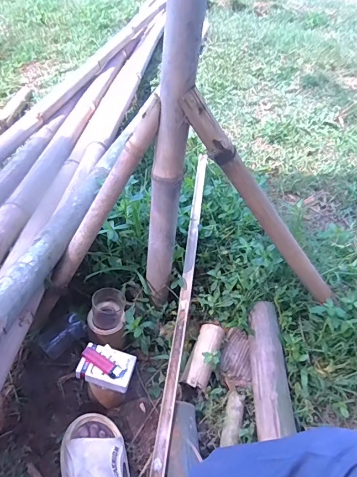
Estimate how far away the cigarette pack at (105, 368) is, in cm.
69.3
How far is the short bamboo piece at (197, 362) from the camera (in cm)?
80.0
